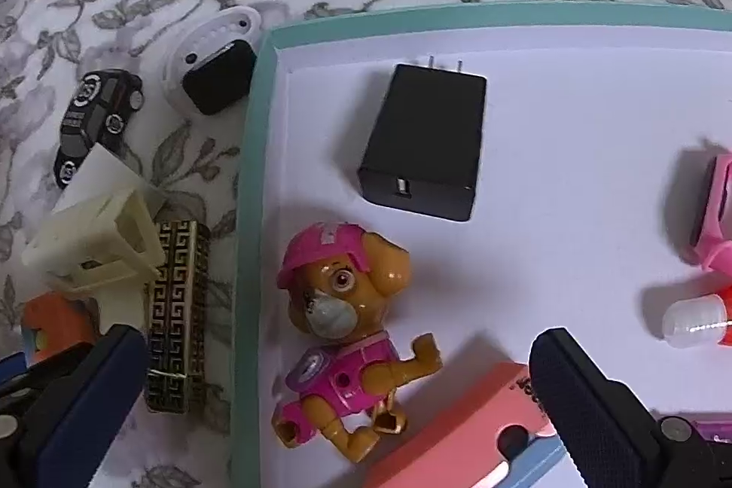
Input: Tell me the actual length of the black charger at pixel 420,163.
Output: 2.2 inches
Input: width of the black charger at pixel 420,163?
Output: 1.5 inches
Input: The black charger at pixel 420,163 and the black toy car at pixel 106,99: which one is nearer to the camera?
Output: the black charger
